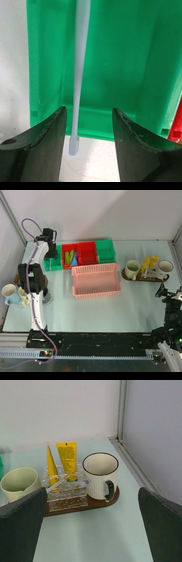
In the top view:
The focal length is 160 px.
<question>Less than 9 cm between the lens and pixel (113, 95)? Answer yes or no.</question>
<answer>No.</answer>
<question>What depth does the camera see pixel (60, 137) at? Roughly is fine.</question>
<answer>Approximately 12 cm.</answer>
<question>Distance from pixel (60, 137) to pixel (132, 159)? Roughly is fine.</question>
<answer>Approximately 6 cm.</answer>
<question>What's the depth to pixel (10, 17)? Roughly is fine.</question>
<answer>Approximately 19 cm.</answer>
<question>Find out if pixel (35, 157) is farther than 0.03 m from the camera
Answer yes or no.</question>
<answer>Yes.</answer>
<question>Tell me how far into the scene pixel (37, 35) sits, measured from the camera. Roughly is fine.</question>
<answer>Approximately 12 cm.</answer>
